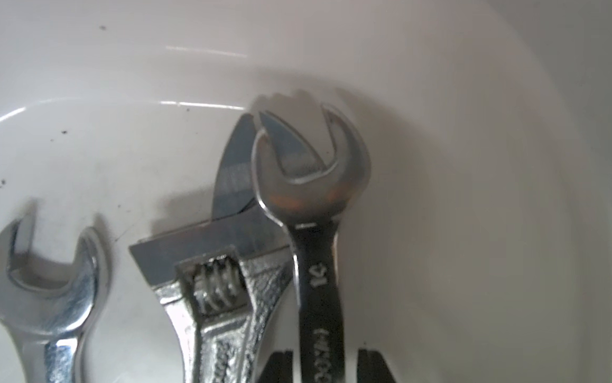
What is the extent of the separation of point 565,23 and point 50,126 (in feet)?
0.530

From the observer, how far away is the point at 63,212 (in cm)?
10.8

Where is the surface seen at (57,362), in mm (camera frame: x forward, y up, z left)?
(108, -45, 71)

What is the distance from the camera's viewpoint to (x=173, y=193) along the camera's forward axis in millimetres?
108

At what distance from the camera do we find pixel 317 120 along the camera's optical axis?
0.106 m

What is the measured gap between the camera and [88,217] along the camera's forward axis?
0.355 ft

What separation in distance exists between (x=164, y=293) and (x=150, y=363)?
0.028 metres

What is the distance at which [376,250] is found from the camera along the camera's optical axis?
0.112m

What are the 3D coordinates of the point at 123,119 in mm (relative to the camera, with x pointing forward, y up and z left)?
(104, 20, 53)

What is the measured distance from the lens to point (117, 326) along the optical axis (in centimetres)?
11.3

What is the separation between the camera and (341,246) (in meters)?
0.111

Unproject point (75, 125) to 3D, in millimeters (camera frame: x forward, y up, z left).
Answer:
(104, 18, 66)

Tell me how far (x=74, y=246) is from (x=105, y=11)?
0.064 meters

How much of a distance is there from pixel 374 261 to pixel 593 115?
85 mm

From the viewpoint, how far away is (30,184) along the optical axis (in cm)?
10.6

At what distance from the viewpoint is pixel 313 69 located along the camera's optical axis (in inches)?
4.13

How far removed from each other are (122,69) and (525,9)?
0.413 ft
